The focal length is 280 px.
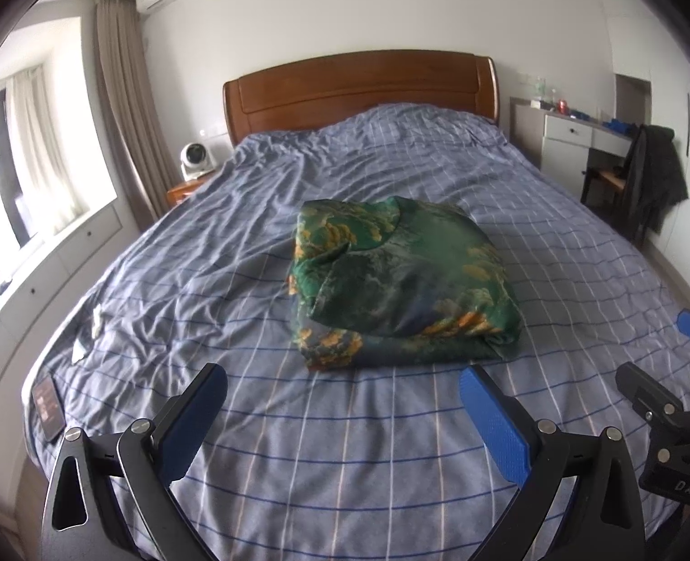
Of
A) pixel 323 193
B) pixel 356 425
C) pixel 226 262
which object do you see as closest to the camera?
pixel 356 425

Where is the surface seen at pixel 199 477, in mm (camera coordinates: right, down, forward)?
(-130, 176, 181)

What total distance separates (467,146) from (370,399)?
1206mm

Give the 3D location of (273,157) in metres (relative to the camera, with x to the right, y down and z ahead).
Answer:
(-0.325, -0.568, 1.185)

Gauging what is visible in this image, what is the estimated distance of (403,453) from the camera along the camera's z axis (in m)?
0.19

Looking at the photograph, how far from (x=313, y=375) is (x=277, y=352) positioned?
0.172 feet

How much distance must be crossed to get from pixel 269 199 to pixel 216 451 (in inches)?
25.56

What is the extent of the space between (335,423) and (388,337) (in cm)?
9.5

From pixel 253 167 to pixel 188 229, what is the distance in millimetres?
557

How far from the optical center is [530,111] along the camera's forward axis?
1.30 m

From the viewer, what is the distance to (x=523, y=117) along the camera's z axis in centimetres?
139.5

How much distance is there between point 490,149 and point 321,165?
723 millimetres

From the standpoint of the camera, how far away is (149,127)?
1601mm

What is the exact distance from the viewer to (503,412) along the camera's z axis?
0.07 m

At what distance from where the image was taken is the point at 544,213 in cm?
51.9

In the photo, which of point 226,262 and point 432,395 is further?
point 226,262

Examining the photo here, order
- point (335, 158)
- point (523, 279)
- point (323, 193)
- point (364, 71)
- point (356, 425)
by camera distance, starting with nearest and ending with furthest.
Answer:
point (356, 425) → point (523, 279) → point (323, 193) → point (335, 158) → point (364, 71)

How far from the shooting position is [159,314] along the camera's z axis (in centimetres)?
38.7

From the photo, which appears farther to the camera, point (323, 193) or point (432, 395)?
point (323, 193)

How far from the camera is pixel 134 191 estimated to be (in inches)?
63.93

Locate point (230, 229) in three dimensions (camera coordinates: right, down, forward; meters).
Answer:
(-0.261, -0.117, 0.601)

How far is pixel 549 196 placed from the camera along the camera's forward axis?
0.59 metres

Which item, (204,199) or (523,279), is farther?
(204,199)
